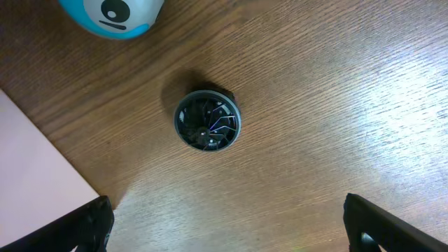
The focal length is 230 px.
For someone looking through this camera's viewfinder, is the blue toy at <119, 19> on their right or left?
left
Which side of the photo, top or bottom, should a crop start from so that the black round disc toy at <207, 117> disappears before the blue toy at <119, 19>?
bottom
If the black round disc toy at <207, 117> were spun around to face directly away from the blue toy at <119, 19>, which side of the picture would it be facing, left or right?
right
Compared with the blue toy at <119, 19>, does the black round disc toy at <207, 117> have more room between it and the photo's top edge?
yes
